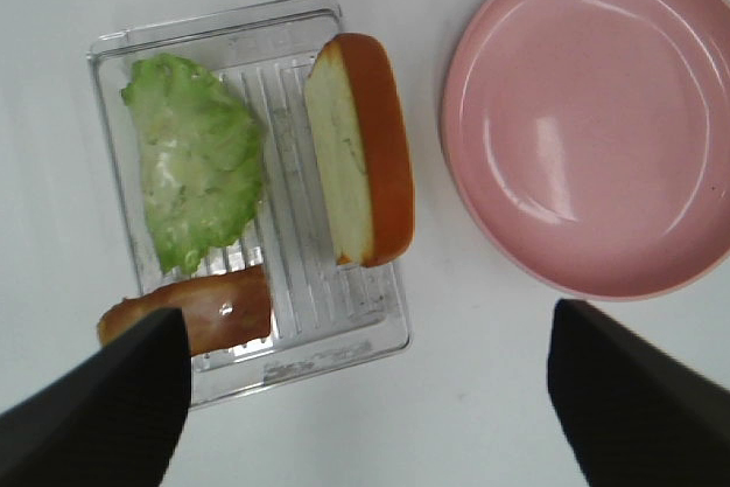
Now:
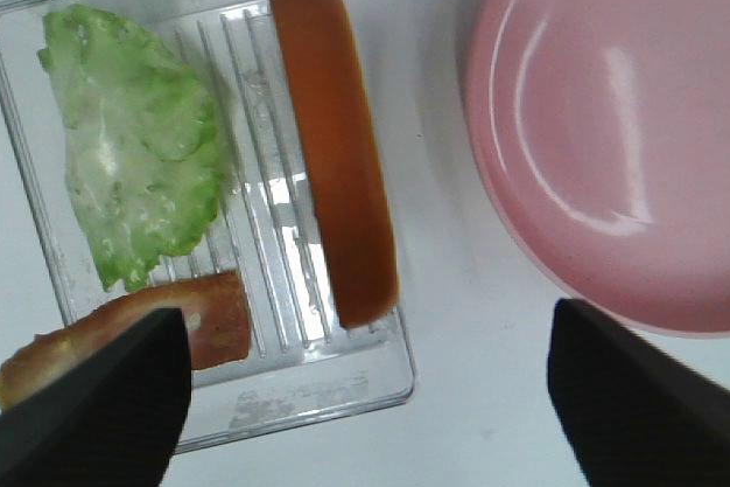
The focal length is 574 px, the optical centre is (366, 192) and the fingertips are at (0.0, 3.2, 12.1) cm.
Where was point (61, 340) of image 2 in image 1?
[137, 306]
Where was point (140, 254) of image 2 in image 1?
[195, 243]
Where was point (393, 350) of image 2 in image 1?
[389, 323]
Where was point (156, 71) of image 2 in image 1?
[217, 104]
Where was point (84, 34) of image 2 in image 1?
[169, 74]
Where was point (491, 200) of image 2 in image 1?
[464, 203]
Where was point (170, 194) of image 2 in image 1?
[222, 196]
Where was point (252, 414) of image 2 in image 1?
[280, 372]
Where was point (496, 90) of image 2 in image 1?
[464, 123]
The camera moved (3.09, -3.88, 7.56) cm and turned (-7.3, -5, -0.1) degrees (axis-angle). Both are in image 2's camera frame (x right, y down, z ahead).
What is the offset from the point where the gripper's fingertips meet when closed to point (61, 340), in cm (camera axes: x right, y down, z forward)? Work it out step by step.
Match in image 1: (137, 306)
Lens distortion: small
Without the rotation = (137, 306) rotated by (7.3, 5, 0.1) degrees = (196, 229)
Shift in x = 196 - 61 = 135 px
Pixels from centre = 196 - 366 = -170 px
Depth = (focal length * move right - pixels from centre * move ahead) / shift = (574 * 3.09 - (-170) * 7.56) / 135 = (1773.66 - (-1285.2)) / 135 = 3058.86 / 135 = 22.7 cm
Right of the camera ~ -11.9 cm
Down from the camera ~ 5.8 cm
From the fingertips = (right, down, depth) - fingertips = (-11.9, 5.8, 22.7) - (0.0, 3.2, 12.1) = (-11.9, 2.6, 10.6) cm
If I closed now, would that point be between the fingertips? no
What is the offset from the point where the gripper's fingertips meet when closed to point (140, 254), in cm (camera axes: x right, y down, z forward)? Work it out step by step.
Match in image 1: (195, 243)
Lens distortion: small
Without the rotation = (195, 243) rotated by (7.3, 5, 0.1) degrees = (249, 169)
Shift in x = 249 - 140 = 109 px
Pixels from centre = 249 - 366 = -117 px
Depth = (focal length * move right - pixels from centre * move ahead) / shift = (574 * 3.09 - (-117) * 7.56) / 109 = (1773.66 - (-884.52)) / 109 = 2658.18 / 109 = 24.4 cm
Right of the camera = (x - centre x) * depth / focal length = (140 - 366) * 24.4 / 574 = -9.6 cm
Down from the camera = (y - centre y) * depth / focal length = (254 - 192) * 24.4 / 574 = 2.6 cm
From the fingertips = (right, down, depth) - fingertips = (-9.6, 2.6, 24.4) - (0.0, 3.2, 12.1) = (-9.6, -0.6, 12.3) cm
If I closed now, would that point be between the fingertips? no
